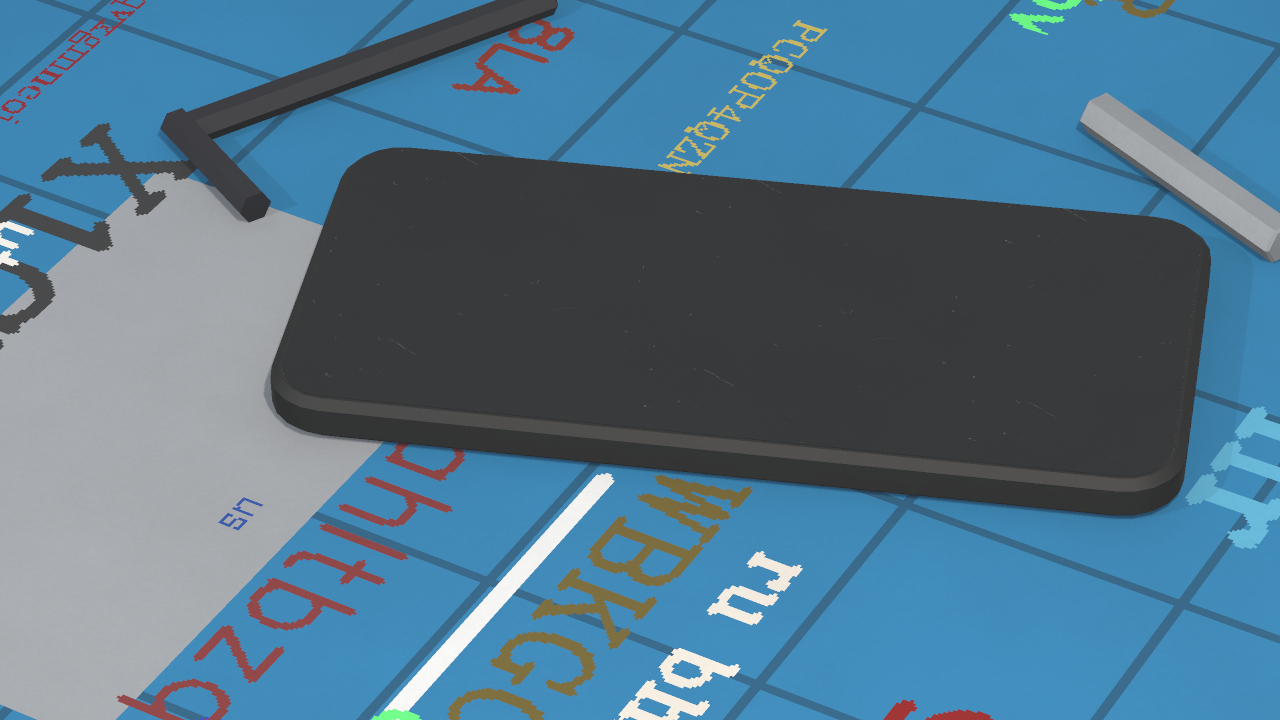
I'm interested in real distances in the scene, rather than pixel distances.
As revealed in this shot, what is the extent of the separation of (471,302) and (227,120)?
0.248 feet

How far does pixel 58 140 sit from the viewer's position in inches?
34.11

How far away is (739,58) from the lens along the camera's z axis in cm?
88.4

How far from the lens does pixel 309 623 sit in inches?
30.06

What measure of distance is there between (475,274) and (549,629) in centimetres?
8.4

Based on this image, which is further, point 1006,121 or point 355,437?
point 1006,121

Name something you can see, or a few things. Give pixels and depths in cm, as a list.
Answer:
- phone [751,330]: 80.8 cm

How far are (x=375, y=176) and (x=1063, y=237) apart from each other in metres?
0.12

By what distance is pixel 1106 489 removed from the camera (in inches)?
30.58

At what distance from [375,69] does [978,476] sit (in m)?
0.16

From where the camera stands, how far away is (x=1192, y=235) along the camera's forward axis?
0.83 meters

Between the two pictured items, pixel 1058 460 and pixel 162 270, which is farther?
pixel 162 270

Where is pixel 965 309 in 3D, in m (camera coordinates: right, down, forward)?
(0.055, -0.009, 0.811)

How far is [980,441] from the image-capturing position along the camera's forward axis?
0.78 meters

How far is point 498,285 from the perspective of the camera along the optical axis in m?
0.82

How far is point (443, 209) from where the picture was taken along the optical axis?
0.83m

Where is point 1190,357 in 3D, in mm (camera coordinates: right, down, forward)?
(93, 0, 801)
